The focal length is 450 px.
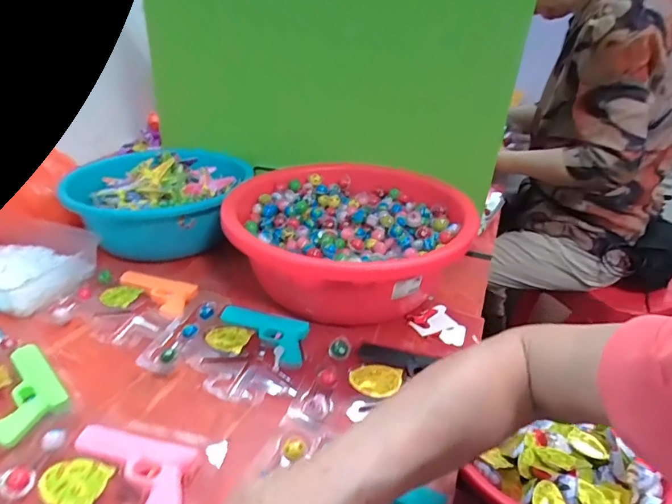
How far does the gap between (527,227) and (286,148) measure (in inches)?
22.24

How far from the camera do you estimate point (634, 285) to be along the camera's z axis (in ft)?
3.27

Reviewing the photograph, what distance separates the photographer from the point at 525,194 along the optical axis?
110.8 cm

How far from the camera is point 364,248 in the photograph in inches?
22.58

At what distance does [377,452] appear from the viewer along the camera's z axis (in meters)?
0.25

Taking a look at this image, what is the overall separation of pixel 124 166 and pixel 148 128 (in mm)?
418

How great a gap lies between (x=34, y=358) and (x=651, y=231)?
1137 millimetres

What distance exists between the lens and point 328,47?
2.052 ft

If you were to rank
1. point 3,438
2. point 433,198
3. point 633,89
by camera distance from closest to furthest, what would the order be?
point 3,438 < point 433,198 < point 633,89

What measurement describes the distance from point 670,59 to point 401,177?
605 mm

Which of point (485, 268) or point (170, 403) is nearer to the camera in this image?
point (170, 403)

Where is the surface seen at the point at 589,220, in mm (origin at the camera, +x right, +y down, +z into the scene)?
(529, -66, 945)

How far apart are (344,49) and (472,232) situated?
30.0 centimetres

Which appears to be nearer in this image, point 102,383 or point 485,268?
point 102,383

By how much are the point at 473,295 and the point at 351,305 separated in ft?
0.62

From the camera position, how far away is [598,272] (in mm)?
962

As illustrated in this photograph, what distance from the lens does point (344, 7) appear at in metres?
0.53

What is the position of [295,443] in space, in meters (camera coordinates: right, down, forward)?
(-0.035, 0.163, 0.386)

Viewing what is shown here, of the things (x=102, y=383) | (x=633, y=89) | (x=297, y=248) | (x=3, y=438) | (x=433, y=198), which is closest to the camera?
(x=3, y=438)

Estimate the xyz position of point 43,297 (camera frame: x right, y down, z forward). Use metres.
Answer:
(-0.372, 0.058, 0.577)

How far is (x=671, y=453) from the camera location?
0.23m

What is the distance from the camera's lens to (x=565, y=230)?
3.163 feet

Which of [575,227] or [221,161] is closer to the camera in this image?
[221,161]
